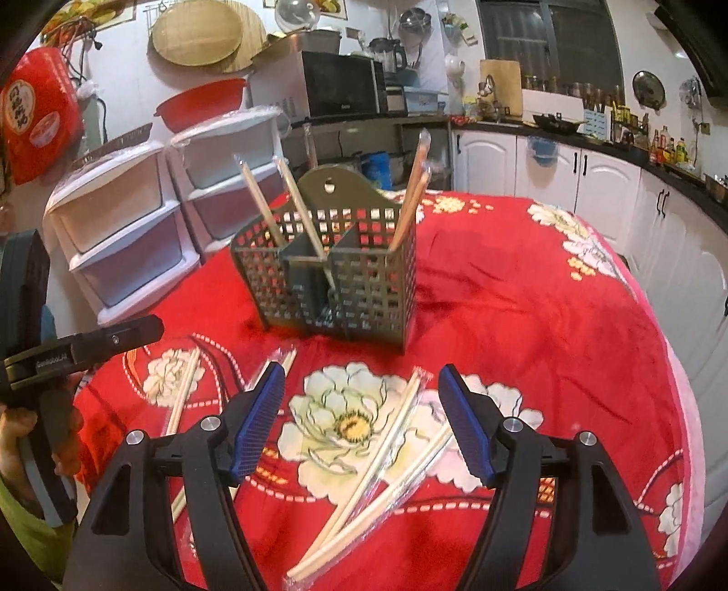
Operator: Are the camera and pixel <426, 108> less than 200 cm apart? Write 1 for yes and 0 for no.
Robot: 1
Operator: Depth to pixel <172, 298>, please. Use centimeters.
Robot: 41.3 cm.
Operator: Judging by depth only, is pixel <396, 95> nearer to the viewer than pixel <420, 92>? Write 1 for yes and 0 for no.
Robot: 1
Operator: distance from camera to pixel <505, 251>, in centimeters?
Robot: 37.9 cm.
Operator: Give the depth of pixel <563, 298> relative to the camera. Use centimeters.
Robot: 27.1 cm.
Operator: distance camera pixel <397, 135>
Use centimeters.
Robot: 169.8 cm.
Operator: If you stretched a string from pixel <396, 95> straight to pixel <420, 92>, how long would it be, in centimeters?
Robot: 32.7 cm.
